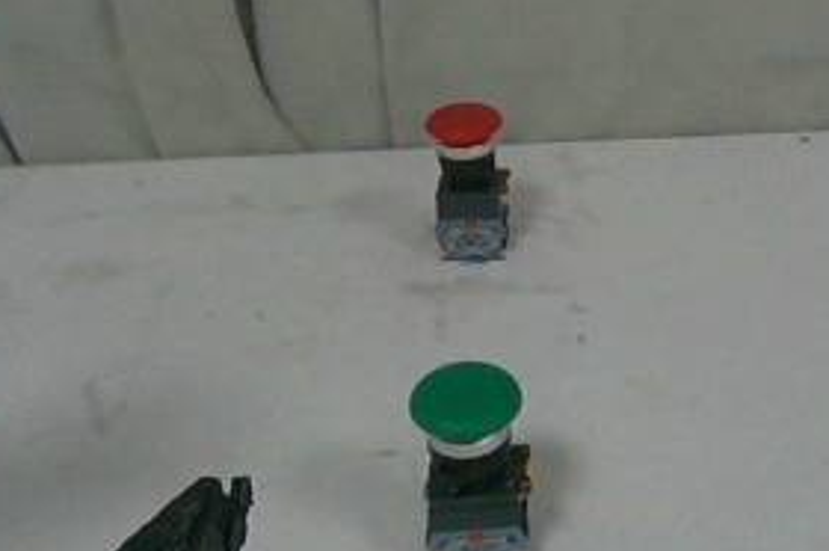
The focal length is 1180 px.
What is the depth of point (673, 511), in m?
0.46
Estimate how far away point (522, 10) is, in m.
0.66
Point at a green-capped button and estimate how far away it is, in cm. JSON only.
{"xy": [463, 404], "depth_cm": 40.6}
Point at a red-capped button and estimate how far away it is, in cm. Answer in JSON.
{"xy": [469, 122], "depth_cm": 58.2}
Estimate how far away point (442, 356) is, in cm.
54.7
